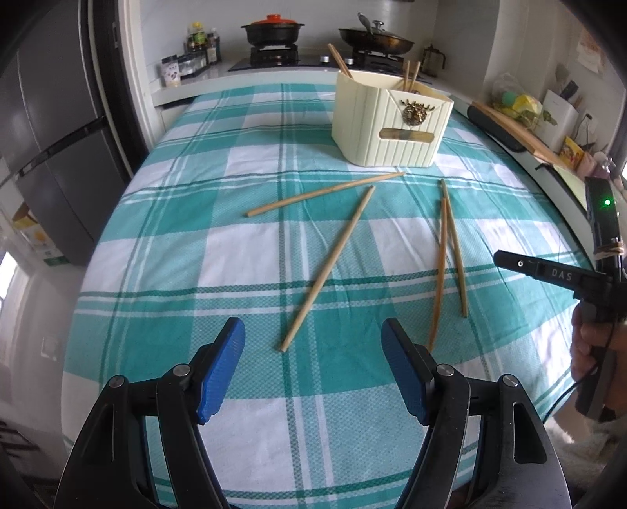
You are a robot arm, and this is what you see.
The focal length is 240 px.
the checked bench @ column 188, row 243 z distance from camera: 23.9 cm
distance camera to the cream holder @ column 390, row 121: 27.6 cm
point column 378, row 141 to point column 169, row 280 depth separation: 9.1 cm
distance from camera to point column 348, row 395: 15.9 cm
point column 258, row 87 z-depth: 57.5 cm
